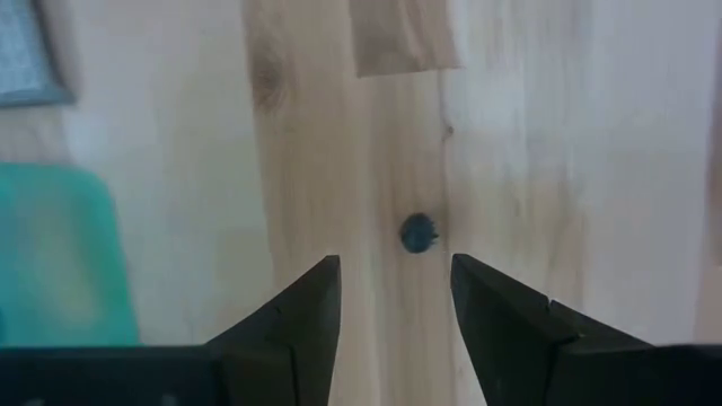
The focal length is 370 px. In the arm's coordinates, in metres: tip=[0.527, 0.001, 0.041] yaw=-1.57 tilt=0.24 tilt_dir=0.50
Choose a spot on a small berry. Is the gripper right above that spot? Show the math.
Small berry: pixel (417, 232)
Spot straight below the gripper: (400, 233)
Gap right in the picture ≈ 0.008 m
Gap up in the picture ≈ 0.001 m
Picture right, in the arm's axes = (cos(yaw), sin(yaw)) = (cos(-1.57), sin(-1.57)) = (0.001, -1.000)
Picture up, in the arm's axes = (-sin(yaw), cos(yaw)) = (1.000, 0.001)
Move = gap right × picture right + gap up × picture up = 0.008 × (0.001, -1.000) + 0.001 × (1.000, 0.001) = (0.001, -0.008) m
Goal = tip + move = (0.527, 0.001) + (0.001, -0.008) = (0.528, -0.007) m
Length of the move = √(0.001² + (-0.008)²) = 0.008 m
Lined up (within 0.02 m)? 0.008 < 0.02, so yes
